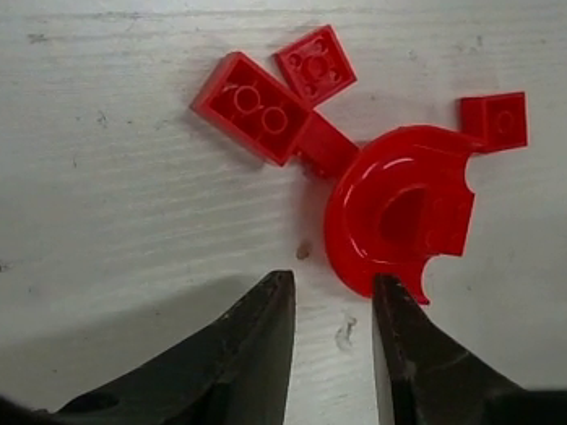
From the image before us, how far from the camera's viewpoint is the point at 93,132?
146 mm

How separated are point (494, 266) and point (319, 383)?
66mm

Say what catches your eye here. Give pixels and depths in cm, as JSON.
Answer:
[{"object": "two-stud brick", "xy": [252, 107], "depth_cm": 14.7}]

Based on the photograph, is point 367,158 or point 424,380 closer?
point 424,380

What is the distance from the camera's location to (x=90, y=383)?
0.153 meters

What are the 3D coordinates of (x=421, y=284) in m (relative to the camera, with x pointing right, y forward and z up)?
(0.041, 0.184, -0.021)

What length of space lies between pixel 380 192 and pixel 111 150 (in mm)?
64

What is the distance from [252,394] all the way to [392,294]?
40mm

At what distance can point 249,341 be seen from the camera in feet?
0.336

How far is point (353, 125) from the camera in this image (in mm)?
169

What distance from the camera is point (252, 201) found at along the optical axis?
0.161 metres

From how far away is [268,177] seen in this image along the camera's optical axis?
16.2cm

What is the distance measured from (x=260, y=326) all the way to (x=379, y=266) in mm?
60

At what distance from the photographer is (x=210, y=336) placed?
10.5 centimetres

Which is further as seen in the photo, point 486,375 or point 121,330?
point 121,330

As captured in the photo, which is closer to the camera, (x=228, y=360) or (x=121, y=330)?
(x=228, y=360)

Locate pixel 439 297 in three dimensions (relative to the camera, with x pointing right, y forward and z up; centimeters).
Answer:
(4.7, 18.7, -2.6)

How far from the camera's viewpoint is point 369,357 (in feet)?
0.592
